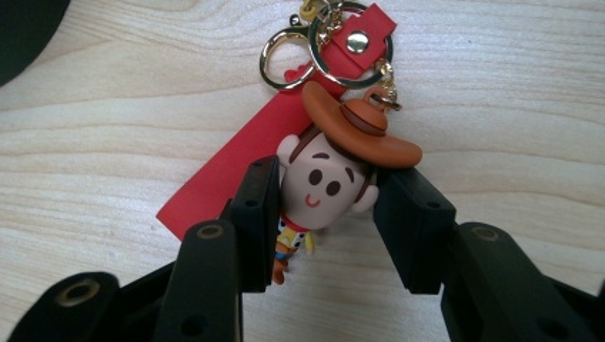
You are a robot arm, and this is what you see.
Which is the far one, the spot at <554, 97> or the cowboy figure keychain at <328, 177>?
the spot at <554, 97>
How far apart, point to point, are the cowboy figure keychain at <328, 177> and the red strap at <236, 171> (inches)? A rough figure will do. Write numbers in words.
one inch
Depth to the red strap at <236, 171>, please. [inches] A rough figure will do. Write numbers in words.
four inches
